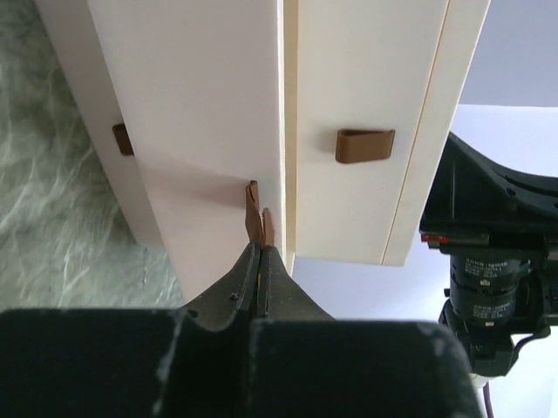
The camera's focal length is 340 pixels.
From where the picture was taken, pixel column 434, row 75 is about 192 mm away.
In camera coordinates, pixel column 520, row 343 has a depth of 330 mm.
Pixel column 245, row 304 has a depth from the camera of 82 mm.
Out of pixel column 91, row 270 and pixel column 144, row 123, the one further from the camera is pixel column 91, row 270.
Seen from the camera, pixel column 517, row 47 lies at a depth of 669 mm.
Going straight from pixel column 517, row 47 to pixel column 91, row 270 covers 828 mm.
